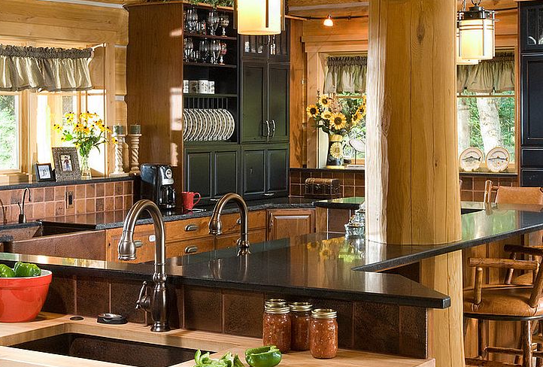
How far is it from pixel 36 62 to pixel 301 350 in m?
4.83

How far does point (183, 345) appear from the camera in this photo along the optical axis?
3.14m

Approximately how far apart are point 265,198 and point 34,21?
266 cm

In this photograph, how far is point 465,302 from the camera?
14.1 ft

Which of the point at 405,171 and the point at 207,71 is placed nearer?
the point at 405,171

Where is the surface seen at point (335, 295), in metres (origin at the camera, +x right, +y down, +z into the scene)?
(0.20, 0.36, 3.01)

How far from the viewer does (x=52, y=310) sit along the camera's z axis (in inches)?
142

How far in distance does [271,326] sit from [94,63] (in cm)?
514

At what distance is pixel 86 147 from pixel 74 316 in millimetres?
3804

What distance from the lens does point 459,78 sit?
29.0 feet

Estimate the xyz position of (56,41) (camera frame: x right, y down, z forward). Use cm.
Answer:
(-168, -111, 737)

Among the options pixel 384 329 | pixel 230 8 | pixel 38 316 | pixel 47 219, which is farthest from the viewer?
pixel 230 8

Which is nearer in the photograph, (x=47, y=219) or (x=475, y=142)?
(x=47, y=219)

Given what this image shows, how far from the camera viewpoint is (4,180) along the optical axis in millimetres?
7009

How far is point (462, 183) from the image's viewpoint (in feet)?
27.8

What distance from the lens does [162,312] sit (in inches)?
127

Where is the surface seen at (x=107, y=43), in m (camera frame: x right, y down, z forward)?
(-1.34, -1.14, 7.71)

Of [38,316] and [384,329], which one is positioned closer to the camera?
[384,329]

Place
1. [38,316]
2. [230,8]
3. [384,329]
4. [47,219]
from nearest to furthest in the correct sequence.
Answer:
[384,329], [38,316], [47,219], [230,8]

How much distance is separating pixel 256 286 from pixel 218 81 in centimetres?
543

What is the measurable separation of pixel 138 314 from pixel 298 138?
6.13m

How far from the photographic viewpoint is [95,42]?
7.62 metres

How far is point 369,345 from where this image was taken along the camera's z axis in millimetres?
2957
